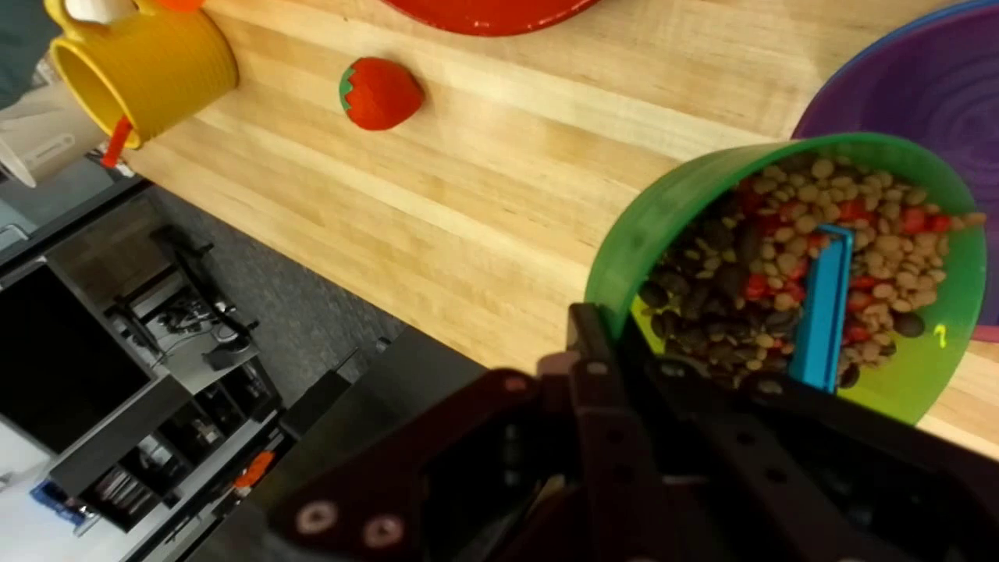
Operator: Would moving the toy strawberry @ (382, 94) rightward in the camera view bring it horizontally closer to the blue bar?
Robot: yes
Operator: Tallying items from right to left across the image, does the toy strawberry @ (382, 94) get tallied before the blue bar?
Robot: no
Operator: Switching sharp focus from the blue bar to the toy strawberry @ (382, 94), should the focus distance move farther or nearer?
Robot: farther
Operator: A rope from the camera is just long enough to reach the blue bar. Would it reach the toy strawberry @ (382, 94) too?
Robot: no
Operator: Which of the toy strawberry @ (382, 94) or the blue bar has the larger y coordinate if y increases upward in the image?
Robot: the toy strawberry
